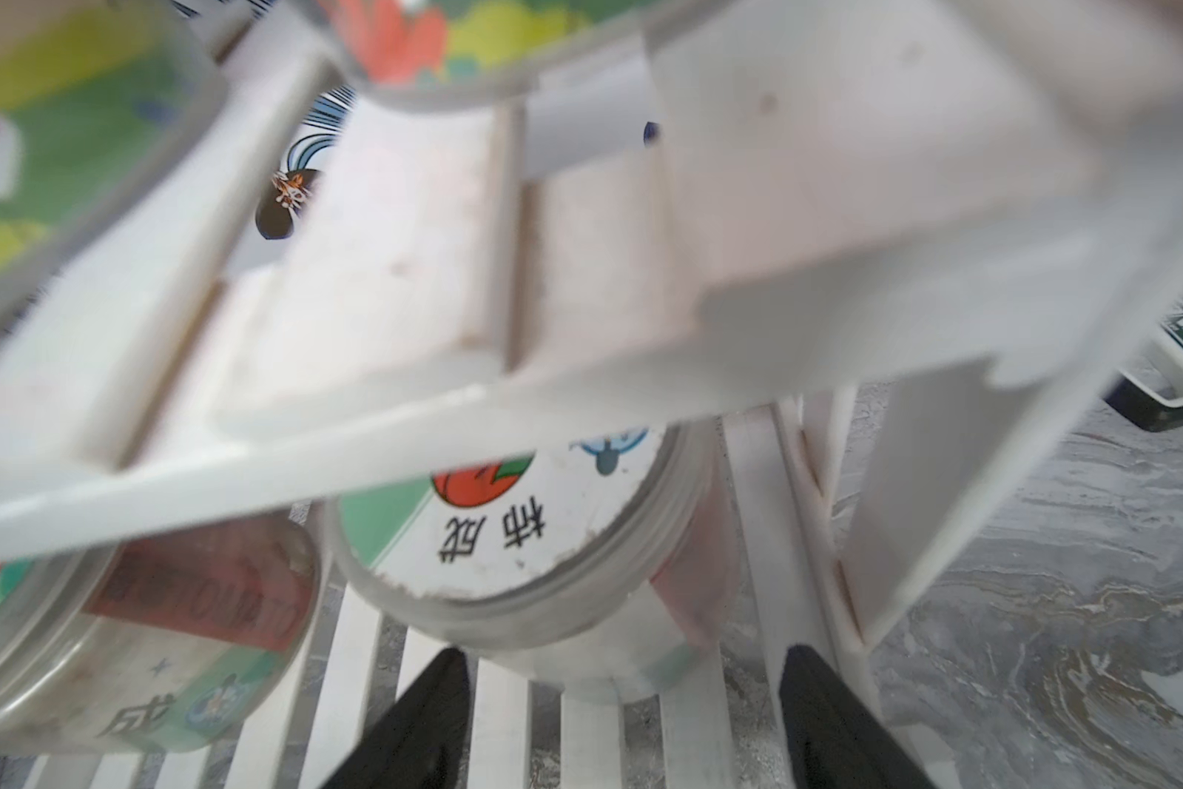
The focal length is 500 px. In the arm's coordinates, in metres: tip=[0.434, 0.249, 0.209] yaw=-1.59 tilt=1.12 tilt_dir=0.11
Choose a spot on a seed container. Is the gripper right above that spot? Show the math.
Seed container: at (527, 545)
Spot straight below the gripper: (688, 714)
Error right in the picture: about -0.005 m
Error up in the picture: about 0.011 m
Picture right, in the arm's axes = (cos(yaw), sin(yaw)) = (cos(-1.59), sin(-1.59)) = (-0.019, -1.000)
Picture up, in the arm's axes = (-sin(yaw), cos(yaw)) = (1.000, -0.019)
Move = error right * picture right + error up * picture up = -0.005 * (-0.019, -1.000) + 0.011 * (1.000, -0.019) = (0.011, 0.005) m
Goal = tip + move = (0.434, 0.249) + (0.011, 0.005) = (0.445, 0.254) m
Length of the move = sqrt(0.011^2 + 0.005^2) = 0.012 m
Lined up (within 0.02 m)? 0.012 < 0.02, so yes
